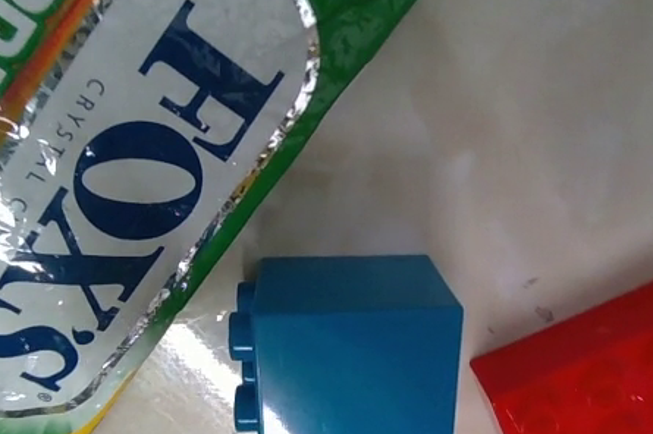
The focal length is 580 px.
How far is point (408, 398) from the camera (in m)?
0.110
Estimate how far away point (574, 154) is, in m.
0.131
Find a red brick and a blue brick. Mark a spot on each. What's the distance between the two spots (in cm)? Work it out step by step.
Red brick: at (619, 379), depth: about 13.1 cm
Blue brick: at (352, 357), depth: about 10.5 cm
Difference across the image: about 6.0 cm
Depth difference = 13.1 - 10.5 = 2.6 cm
Straight-line distance = sqrt(difference across the image^2 + depth difference^2) = sqrt(6.0^2 + 2.6^2) = 6.5 cm
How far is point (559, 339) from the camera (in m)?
0.139
